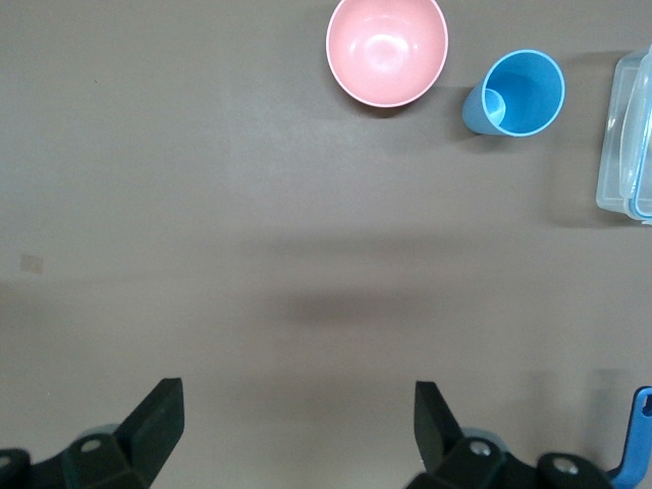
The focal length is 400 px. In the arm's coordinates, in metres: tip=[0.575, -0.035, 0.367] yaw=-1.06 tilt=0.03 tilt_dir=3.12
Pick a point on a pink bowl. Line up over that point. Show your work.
Pink bowl: pixel (385, 45)
Going straight down, the gripper lands at: (322, 251)
Offset right in the image ≈ 0.080 m
Offset up in the image ≈ 0.252 m
Image right, in the arm's axes = (cos(yaw), sin(yaw)) = (cos(-1.06), sin(-1.06)) = (0.489, -0.872)
Image up, in the arm's axes = (-sin(yaw), cos(yaw)) = (0.872, 0.489)
Move = offset right · image right + offset up · image up = 0.080 · (0.489, -0.872) + 0.252 · (0.872, 0.489) = (0.259, 0.053) m
Goal = tip + move = (0.575, -0.035) + (0.259, 0.053) = (0.834, 0.018) m
Length of the move = √(0.259² + 0.053²) = 0.264 m
Lined up to begin with (within 0.02 m)? 0.264 ≥ 0.02, so no
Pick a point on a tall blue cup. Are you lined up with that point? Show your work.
Tall blue cup: pixel (517, 101)
Going straight down, the gripper lands at: (322, 251)
Offset right in the image ≈ 0.235 m
Offset up in the image ≈ 0.184 m
Image right, in the arm's axes = (cos(yaw), sin(yaw)) = (cos(-1.06), sin(-1.06)) = (0.489, -0.872)
Image up, in the arm's axes = (-sin(yaw), cos(yaw)) = (0.872, 0.489)
Move = offset right · image right + offset up · image up = 0.235 · (0.489, -0.872) + 0.184 · (0.872, 0.489) = (0.275, -0.115) m
Goal = tip + move = (0.575, -0.035) + (0.275, -0.115) = (0.850, -0.150) m
Length of the move = √(0.275² + (-0.115)²) = 0.298 m
Lined up (within 0.02 m)? 0.298 ≥ 0.02, so no
